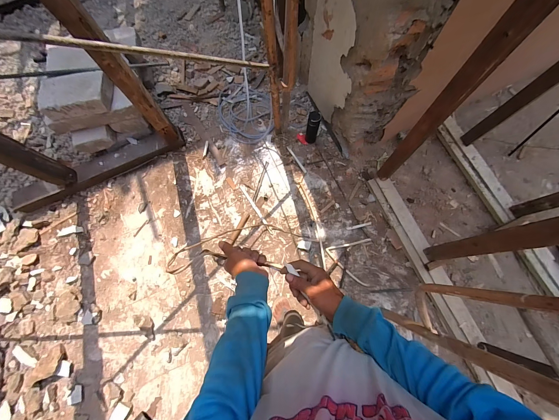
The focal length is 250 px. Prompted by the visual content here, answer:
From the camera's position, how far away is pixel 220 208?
145.4 centimetres

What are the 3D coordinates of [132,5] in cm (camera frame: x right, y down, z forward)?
(-113.7, -157.8, 192.7)

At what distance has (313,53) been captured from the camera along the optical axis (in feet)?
4.174

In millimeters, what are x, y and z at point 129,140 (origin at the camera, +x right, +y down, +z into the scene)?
(-909, -419, 1515)

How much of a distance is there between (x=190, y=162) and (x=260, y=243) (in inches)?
26.21

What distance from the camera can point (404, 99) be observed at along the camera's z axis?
111.0cm

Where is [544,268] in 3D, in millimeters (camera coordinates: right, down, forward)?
(1400, 306, 1308)

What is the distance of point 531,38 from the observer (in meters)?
1.262

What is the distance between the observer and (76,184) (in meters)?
1.468

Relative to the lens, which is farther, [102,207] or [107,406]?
[102,207]

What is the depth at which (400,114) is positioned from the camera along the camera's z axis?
1.411 m

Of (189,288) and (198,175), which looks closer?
(189,288)

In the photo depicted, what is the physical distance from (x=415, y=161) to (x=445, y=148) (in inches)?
7.25

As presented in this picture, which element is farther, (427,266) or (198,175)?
(198,175)

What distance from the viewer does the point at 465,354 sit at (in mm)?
653

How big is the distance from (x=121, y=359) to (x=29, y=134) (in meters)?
1.558

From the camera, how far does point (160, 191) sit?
149.5 cm

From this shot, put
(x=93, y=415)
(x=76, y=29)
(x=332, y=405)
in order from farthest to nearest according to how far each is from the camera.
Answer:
(x=93, y=415) → (x=76, y=29) → (x=332, y=405)

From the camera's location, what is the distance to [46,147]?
159.2 centimetres

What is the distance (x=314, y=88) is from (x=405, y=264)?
3.604 feet

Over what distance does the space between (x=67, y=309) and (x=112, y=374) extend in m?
0.412

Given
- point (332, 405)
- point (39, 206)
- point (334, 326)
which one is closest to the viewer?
point (332, 405)

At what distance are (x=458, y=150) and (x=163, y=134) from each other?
1689 millimetres
